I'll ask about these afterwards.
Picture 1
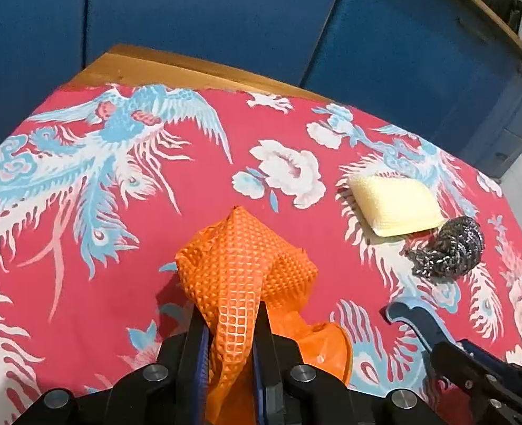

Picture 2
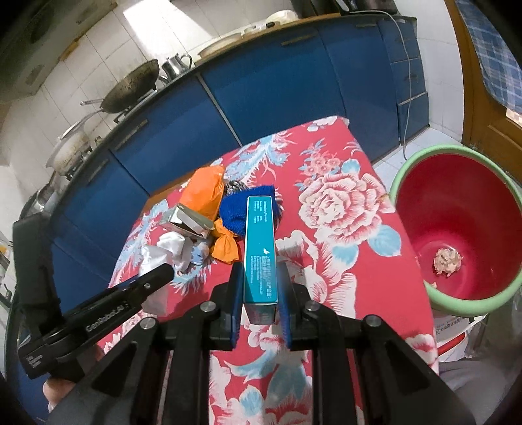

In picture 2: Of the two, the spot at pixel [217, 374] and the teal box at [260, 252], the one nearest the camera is the teal box at [260, 252].
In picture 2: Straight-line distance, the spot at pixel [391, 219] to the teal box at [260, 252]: 6 inches.
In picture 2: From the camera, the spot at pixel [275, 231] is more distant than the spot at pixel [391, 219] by 3 inches.
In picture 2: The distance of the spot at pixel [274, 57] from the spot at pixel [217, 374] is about 31 inches.
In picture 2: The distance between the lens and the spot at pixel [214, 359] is 7 inches.
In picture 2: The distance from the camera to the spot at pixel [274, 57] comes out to 20 inches.
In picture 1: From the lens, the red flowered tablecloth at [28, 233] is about 6 inches away.
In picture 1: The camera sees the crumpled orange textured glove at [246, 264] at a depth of 4 inches.
